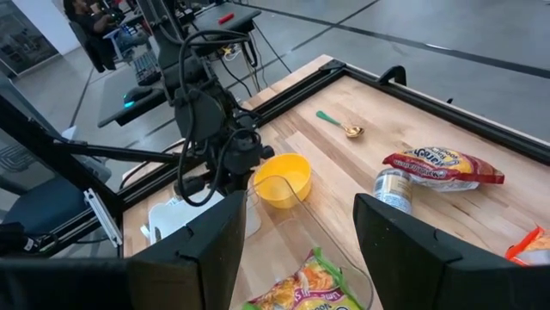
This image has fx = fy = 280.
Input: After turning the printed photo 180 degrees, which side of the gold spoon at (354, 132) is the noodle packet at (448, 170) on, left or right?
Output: left
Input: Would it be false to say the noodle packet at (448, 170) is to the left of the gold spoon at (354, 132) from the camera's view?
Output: yes
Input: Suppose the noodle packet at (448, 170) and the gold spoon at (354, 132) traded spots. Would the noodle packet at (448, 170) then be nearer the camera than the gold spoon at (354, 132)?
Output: no
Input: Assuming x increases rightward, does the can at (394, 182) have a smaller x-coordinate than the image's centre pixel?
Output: no
